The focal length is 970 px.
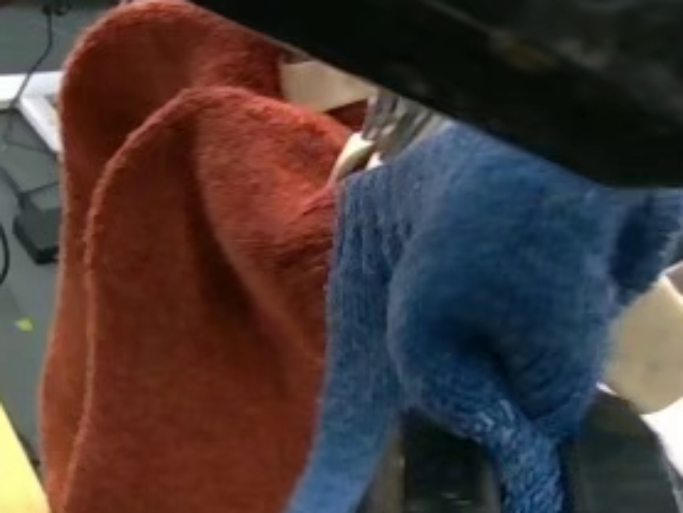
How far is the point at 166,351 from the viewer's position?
182mm

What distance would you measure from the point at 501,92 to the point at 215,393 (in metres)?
0.131

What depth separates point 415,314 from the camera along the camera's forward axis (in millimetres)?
78

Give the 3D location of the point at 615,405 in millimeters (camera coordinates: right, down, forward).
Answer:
(23, 12, 78)

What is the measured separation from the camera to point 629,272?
0.079m

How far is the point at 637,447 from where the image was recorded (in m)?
0.074

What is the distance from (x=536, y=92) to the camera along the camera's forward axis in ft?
0.202

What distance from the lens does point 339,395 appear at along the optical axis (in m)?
0.114

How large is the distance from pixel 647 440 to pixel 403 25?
0.038 meters

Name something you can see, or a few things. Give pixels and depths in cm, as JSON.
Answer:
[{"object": "blue sock", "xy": [484, 289], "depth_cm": 7.4}]

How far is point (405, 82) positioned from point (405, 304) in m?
0.022

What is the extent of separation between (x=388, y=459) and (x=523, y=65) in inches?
1.22

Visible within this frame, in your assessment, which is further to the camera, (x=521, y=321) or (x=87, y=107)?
(x=87, y=107)

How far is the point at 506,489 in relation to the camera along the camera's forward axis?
2.72 inches

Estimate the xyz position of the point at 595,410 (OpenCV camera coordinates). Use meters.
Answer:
(0.021, 0.013, 0.077)

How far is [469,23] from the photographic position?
59 millimetres

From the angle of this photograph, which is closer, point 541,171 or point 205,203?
point 541,171

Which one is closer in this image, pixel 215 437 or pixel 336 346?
pixel 336 346
